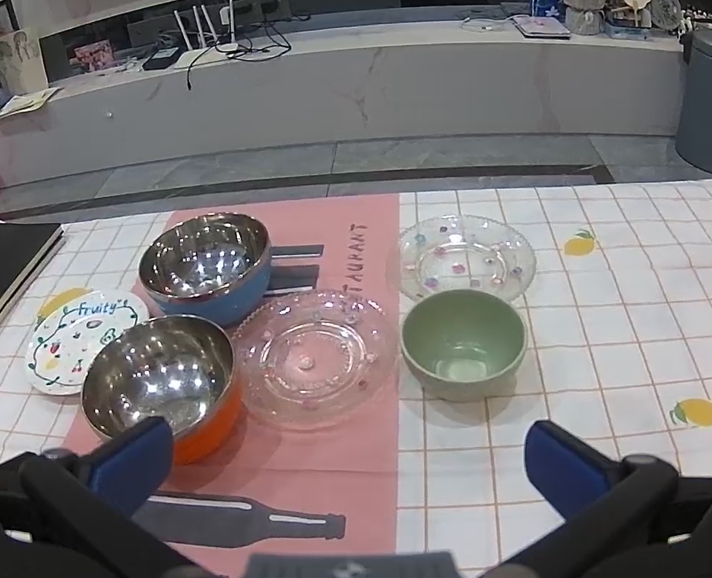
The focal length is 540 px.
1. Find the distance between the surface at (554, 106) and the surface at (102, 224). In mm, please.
About 1347 mm
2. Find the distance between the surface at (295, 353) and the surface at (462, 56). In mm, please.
About 1269 mm
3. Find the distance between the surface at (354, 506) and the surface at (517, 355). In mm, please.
About 165 mm
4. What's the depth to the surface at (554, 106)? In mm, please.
About 1528 mm
